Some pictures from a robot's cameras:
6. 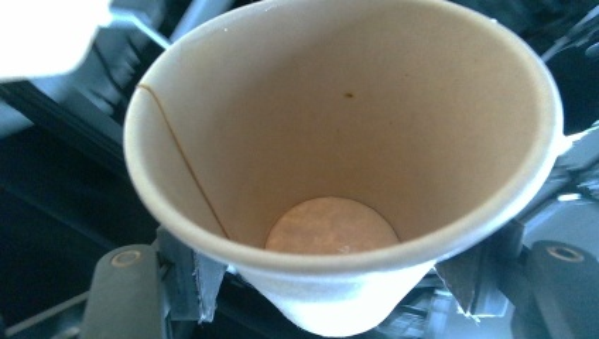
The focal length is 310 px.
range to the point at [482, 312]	7.5cm
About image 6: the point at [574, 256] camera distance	6.4cm
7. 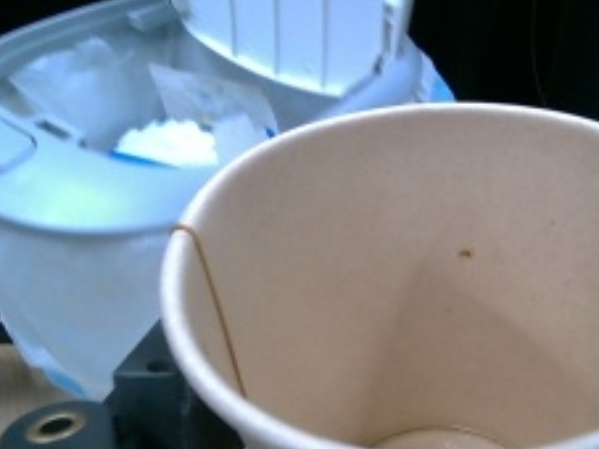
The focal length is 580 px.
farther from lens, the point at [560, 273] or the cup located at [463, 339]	the cup located at [463, 339]
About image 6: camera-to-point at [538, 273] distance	6.1cm
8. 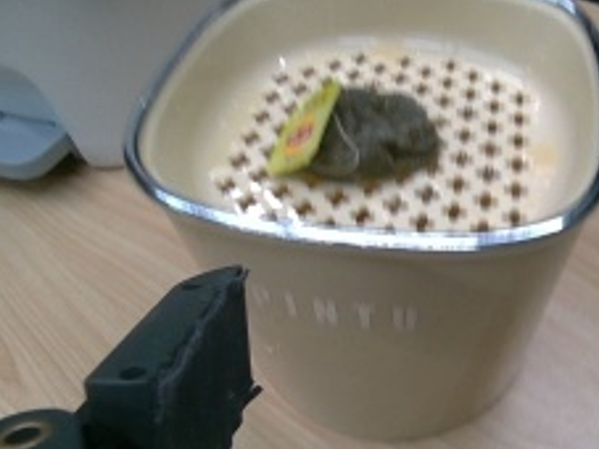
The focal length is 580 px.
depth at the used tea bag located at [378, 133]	18.4cm
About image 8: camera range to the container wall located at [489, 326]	16.8cm
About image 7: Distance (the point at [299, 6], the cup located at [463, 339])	20.7cm
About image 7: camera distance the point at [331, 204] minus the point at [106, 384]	-14.4cm
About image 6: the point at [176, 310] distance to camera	7.4cm
